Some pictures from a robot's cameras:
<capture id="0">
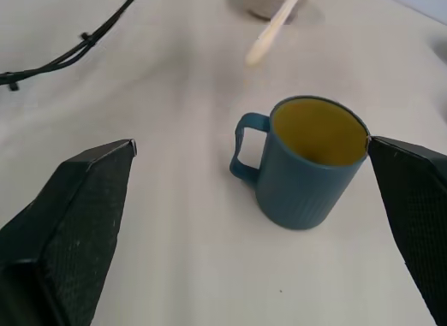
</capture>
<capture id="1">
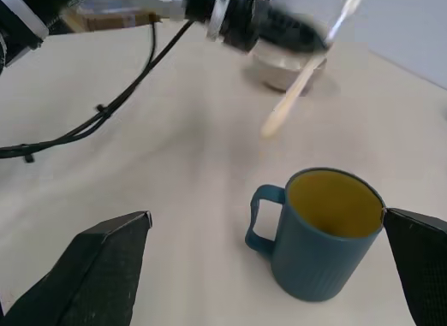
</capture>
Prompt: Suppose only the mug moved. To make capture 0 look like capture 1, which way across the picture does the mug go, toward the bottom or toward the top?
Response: Toward the bottom

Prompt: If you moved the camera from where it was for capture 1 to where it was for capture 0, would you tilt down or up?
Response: Down

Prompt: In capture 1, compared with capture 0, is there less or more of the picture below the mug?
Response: Less

